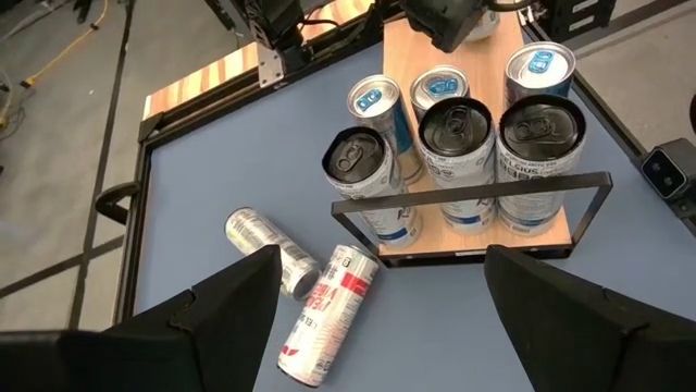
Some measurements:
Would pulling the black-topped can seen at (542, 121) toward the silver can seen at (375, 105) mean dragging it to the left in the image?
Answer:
Yes.
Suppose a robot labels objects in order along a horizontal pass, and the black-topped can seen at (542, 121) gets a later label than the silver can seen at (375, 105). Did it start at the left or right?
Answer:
Left.
